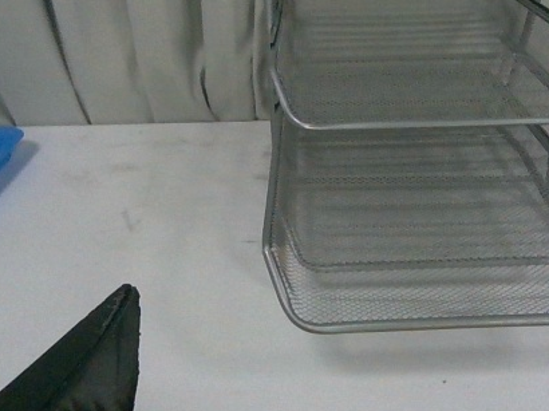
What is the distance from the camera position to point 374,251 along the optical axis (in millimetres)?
512

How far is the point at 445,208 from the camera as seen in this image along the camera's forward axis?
0.561m

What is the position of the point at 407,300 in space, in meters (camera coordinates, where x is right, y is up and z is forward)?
(0.081, -0.057, 0.324)

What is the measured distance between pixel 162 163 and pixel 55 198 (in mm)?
129

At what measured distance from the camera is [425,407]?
1.242 feet

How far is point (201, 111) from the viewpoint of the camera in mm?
725

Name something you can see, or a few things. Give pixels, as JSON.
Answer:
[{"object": "rack", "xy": [442, 146]}, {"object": "white counter", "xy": [135, 277]}]

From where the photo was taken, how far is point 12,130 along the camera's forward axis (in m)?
0.684

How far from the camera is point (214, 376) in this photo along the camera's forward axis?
409 mm

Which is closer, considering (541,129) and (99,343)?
(99,343)

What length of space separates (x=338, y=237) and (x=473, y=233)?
0.135 m

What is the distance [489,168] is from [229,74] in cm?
33.9

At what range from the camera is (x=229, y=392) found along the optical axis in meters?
0.398

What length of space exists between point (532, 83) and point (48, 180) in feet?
1.785

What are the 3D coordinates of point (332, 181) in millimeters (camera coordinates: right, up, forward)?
(67, 28, 607)

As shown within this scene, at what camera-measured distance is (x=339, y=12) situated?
693 millimetres

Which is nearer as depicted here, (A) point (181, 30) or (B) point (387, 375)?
(B) point (387, 375)
